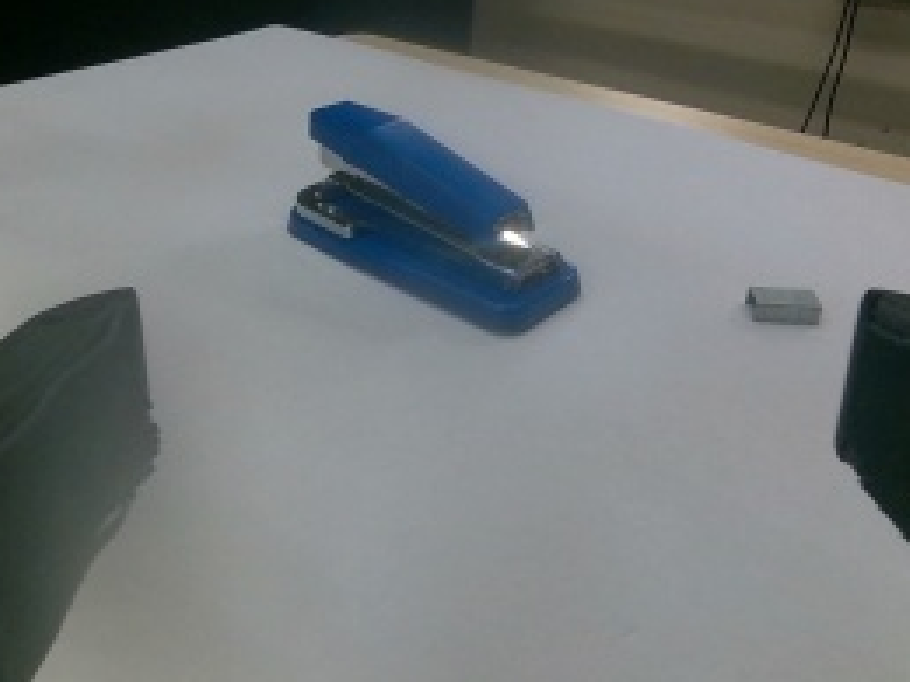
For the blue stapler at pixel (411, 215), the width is 6 centimetres.
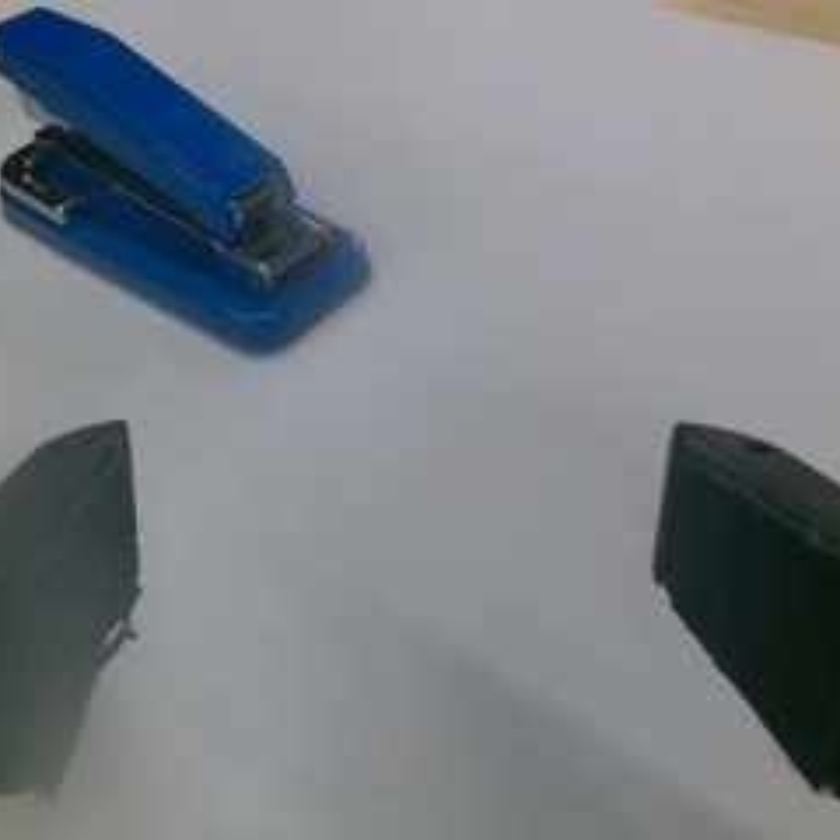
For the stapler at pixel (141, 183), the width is 6 centimetres.
